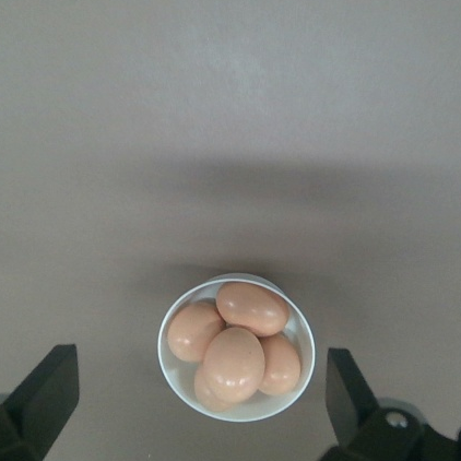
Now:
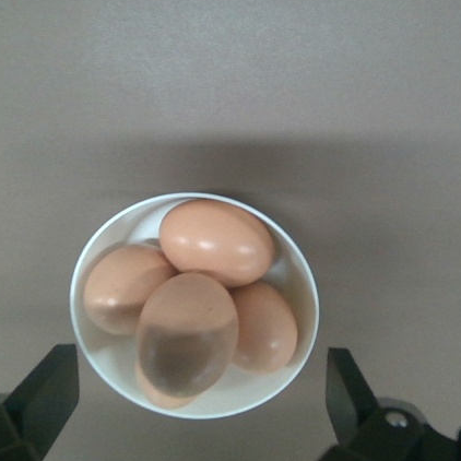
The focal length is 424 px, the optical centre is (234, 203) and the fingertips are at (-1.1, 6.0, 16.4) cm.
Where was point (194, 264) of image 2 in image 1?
[238, 321]
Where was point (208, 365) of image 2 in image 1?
[246, 386]
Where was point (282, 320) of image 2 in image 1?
[291, 361]
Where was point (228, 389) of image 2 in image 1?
[254, 403]
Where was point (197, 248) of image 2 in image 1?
[239, 311]
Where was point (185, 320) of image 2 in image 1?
[234, 359]
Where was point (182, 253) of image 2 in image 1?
[230, 313]
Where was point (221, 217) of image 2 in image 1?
[255, 293]
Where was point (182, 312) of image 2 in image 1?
[232, 354]
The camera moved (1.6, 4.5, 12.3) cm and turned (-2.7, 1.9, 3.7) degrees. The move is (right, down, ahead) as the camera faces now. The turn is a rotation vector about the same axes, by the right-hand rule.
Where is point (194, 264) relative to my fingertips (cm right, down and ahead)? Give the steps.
In image 1: (238, 321)
Lens distortion: small
With the camera's turn undone = (238, 321) rotated by (2.7, -1.9, -3.7) degrees = (231, 300)
Shift in x = 231 - 194 = 37 px
Pixels from centre = 231 - 234 = -3 px
Depth = (focal length * move right - pixels from centre * move ahead) / shift = (424 * 1.6 - (-3) * 12.3) / 37 = (678.4 - (-36.9)) / 37 = 715.3 / 37 = 19.3 cm
Right of the camera = (x - centre x) * depth / focal length = (194 - 234) * 19.3 / 424 = -1.8 cm
Down from the camera = (y - centre y) * depth / focal length = (264 - 203) * 19.3 / 424 = 2.8 cm
From the fingertips = (right, down, depth) - fingertips = (-1.8, 2.8, 19.3) - (-1.1, 6.0, 16.4) = (-0.7, -3.2, 2.9) cm
Between the fingers? no
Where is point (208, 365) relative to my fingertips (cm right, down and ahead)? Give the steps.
In image 1: (246, 386)
Lens distortion: small
With the camera's turn undone = (246, 386) rotated by (2.7, -1.9, -3.7) degrees = (243, 362)
Shift in x = 243 - 208 = 35 px
Pixels from centre = 243 - 234 = 9 px
Depth = (focal length * move right - pixels from centre * move ahead) / shift = (424 * 1.6 - 9 * 12.3) / 35 = (678.4 - 110.7) / 35 = 567.7 / 35 = 16.2 cm
Right of the camera = (x - centre x) * depth / focal length = (208 - 234) * 16.2 / 424 = -1.0 cm
Down from the camera = (y - centre y) * depth / focal length = (365 - 203) * 16.2 / 424 = 6.2 cm
From the fingertips = (right, down, depth) - fingertips = (-1.0, 6.2, 16.2) - (-1.1, 6.0, 16.4) = (0.1, 0.2, -0.2) cm
Between the fingers? yes
